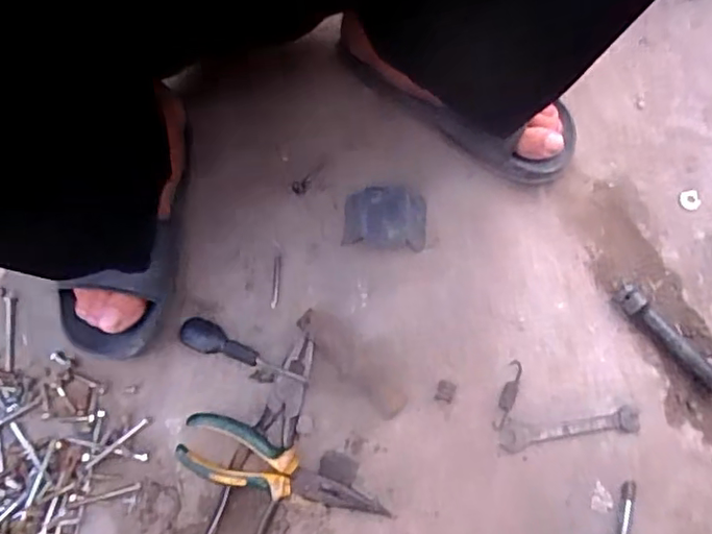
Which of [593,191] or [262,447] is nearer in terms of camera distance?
[262,447]

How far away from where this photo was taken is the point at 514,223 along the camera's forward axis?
0.616 meters

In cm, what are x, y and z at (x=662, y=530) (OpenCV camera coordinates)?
(27.5, 23.7, 53.7)

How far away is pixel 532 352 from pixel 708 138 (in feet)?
0.984

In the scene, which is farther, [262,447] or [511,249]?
[511,249]

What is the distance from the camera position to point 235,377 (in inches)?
22.65

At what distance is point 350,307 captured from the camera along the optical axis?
59.0 cm

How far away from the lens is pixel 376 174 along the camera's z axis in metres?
0.628

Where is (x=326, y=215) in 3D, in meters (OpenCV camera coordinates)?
(-0.030, -0.053, 0.619)

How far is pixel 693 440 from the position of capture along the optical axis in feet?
1.835

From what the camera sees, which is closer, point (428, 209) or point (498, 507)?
point (498, 507)

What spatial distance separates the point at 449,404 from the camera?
562 mm

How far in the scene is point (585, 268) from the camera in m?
0.606

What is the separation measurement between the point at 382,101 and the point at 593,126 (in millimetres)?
227

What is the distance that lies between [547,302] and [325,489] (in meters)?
0.278

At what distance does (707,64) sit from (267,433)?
60.4 cm

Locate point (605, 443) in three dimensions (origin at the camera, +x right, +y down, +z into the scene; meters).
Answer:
(0.231, 0.164, 0.556)

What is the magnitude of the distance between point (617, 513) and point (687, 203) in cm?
31.6

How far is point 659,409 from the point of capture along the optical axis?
568 millimetres

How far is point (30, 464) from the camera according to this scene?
1.772 ft

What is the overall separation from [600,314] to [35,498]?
0.548 m
